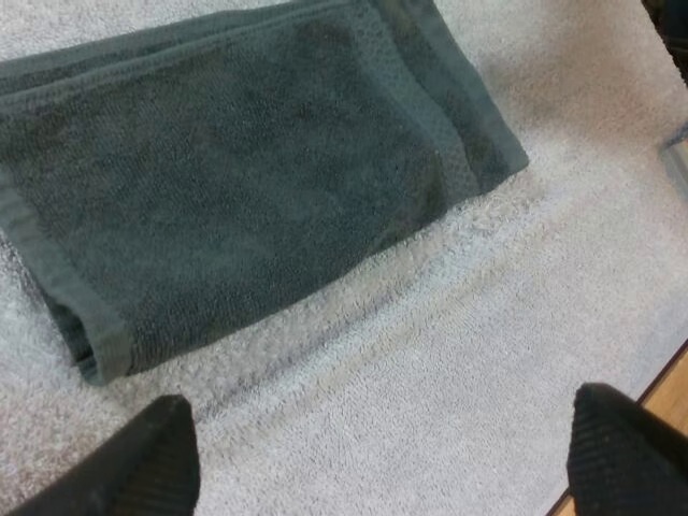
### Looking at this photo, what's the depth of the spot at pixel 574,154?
47.1 centimeters

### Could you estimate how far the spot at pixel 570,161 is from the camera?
46.6 centimeters

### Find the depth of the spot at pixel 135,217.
29.0 centimeters

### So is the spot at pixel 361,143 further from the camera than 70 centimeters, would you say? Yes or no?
no

